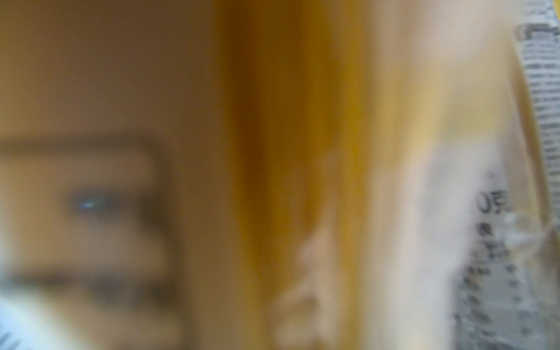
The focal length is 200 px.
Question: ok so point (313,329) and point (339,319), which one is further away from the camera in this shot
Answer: Point (339,319)

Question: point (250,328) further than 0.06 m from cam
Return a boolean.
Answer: True

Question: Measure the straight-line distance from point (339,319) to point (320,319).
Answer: 0.065 m

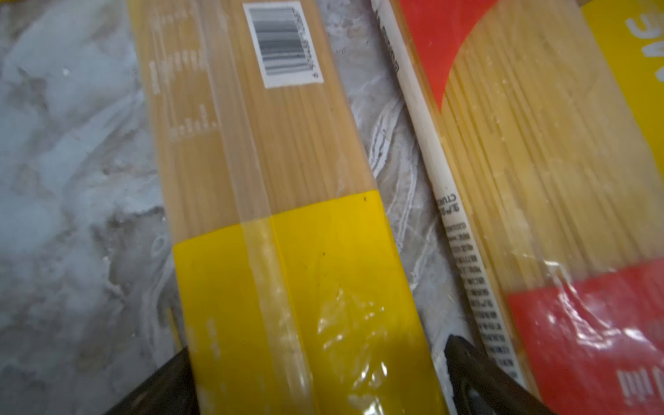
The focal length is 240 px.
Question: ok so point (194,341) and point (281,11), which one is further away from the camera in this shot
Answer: Point (281,11)

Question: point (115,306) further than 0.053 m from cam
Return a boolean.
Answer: True

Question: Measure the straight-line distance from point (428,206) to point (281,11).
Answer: 0.105 m

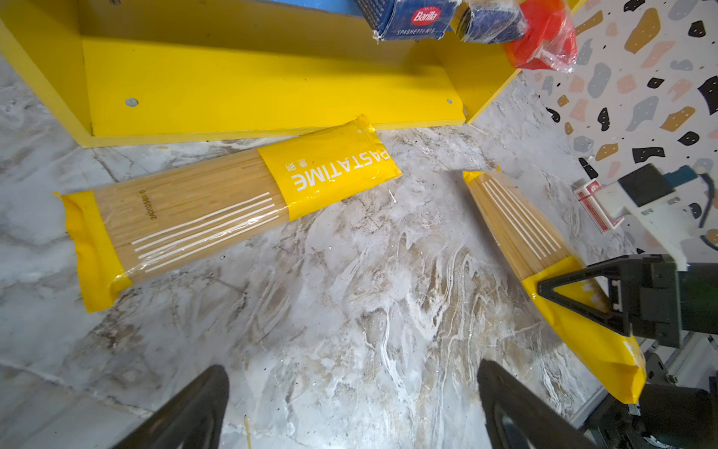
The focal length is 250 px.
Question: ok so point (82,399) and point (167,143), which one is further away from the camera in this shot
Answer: Point (167,143)

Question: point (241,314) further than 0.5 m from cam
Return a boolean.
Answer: False

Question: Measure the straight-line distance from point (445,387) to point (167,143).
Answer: 0.363 m

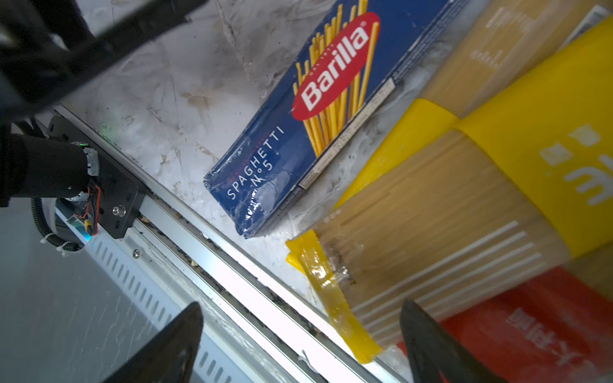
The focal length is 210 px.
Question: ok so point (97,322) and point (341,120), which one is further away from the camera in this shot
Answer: Point (97,322)

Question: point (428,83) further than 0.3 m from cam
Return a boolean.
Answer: False

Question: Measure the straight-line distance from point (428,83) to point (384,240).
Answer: 0.112 m

